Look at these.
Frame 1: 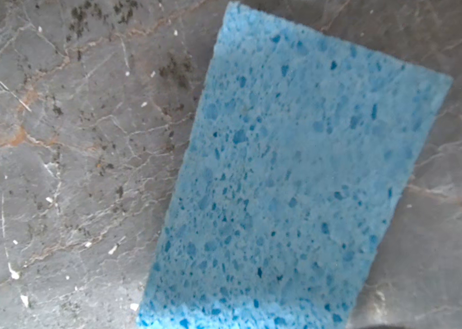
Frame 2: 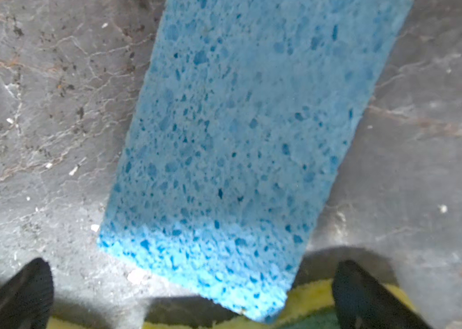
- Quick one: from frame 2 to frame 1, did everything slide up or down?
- down
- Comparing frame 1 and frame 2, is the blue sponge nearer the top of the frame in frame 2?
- yes
